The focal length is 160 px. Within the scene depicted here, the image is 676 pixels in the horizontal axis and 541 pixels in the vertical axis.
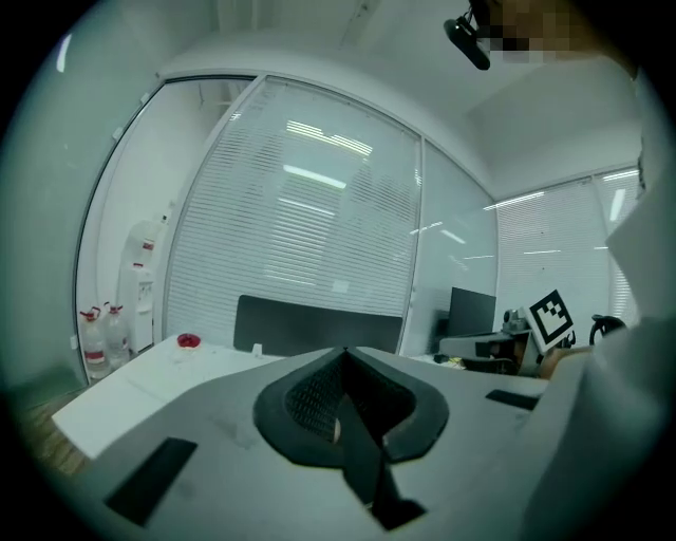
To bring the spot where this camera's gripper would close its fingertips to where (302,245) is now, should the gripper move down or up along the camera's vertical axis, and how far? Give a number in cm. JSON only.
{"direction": "up", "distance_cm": 16.1}

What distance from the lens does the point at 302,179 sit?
0.694 m

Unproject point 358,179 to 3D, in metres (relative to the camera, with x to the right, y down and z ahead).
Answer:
(0.099, -0.489, 0.787)

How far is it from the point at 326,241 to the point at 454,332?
0.895 m

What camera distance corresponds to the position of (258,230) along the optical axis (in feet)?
2.067

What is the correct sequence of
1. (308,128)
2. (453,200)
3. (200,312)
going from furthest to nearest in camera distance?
(453,200), (308,128), (200,312)

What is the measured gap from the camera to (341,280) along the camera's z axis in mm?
744

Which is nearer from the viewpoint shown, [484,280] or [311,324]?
[311,324]

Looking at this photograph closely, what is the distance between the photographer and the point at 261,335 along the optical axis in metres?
0.590

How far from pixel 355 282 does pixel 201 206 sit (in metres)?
0.798

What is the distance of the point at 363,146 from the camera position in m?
0.805

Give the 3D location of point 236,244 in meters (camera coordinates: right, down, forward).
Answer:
(-0.438, -0.107, 0.599)

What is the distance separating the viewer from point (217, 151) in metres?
0.554

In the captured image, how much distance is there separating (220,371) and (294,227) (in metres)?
0.625

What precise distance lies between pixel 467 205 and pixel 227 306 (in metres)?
1.815

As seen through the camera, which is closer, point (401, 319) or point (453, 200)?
point (401, 319)

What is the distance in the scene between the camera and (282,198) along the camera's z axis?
66.4cm

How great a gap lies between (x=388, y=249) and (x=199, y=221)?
92.1 centimetres

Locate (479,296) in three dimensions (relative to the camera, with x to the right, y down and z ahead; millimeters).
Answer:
(946, 181, 879)

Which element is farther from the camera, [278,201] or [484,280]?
[484,280]

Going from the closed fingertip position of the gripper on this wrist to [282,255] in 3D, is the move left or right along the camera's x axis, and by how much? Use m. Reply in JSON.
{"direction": "left", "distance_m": 0.256}

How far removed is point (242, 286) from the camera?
603mm

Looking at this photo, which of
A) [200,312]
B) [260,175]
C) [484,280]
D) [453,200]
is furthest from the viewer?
[484,280]

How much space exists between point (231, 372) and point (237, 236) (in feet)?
1.725

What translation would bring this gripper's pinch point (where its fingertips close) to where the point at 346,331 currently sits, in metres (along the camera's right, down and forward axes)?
(0.023, 0.231, 0.598)

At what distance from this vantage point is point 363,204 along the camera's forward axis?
79.2 centimetres

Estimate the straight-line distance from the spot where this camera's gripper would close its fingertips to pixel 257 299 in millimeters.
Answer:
592
